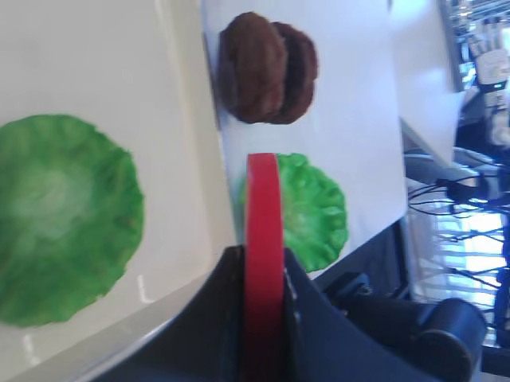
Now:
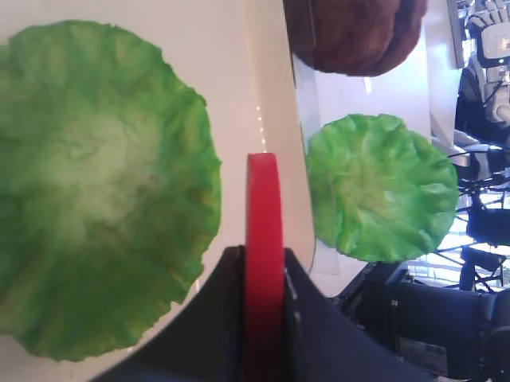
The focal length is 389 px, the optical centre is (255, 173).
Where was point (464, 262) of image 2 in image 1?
[500, 284]
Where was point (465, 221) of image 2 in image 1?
[501, 242]
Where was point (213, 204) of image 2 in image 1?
[136, 227]
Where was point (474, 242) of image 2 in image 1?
[508, 264]
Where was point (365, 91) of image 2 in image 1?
[314, 129]
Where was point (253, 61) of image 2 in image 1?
[187, 118]
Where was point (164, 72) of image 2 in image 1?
[99, 139]
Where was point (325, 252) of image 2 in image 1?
hidden
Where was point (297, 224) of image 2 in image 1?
[226, 241]
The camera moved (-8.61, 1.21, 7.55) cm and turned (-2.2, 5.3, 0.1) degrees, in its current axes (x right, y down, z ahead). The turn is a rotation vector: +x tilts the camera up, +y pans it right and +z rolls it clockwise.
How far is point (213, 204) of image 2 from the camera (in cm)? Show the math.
Match in image 1: (136, 227)
Lens distortion: small
With the camera's turn undone = (136, 227) rotated by (2.2, -5.3, -0.1) degrees = (96, 214)
Disparity in x = 96 - 213 = -117 px
Pixels from centre = 96 - 255 = -159 px
Depth = (focal length × move right - pixels from centre × move ahead) / disparity = (389 × (-8.61) - (-159) × 7.55) / (-117) = (-3349.29 - (-1200.45)) / (-117) = -2148.84 / (-117) = 18.4 cm
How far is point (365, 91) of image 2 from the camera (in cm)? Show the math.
Match in image 1: (314, 129)
Lens distortion: small
With the camera's turn undone = (314, 129) rotated by (2.2, -5.3, -0.1) degrees = (278, 114)
Disparity in x = 278 - 365 = -87 px
Pixels from centre = 278 - 255 = 23 px
Depth = (focal length × move right - pixels from centre × move ahead) / disparity = (389 × (-8.61) - 23 × 7.55) / (-87) = (-3349.29 - 173.65) / (-87) = -3522.94 / (-87) = 40.5 cm
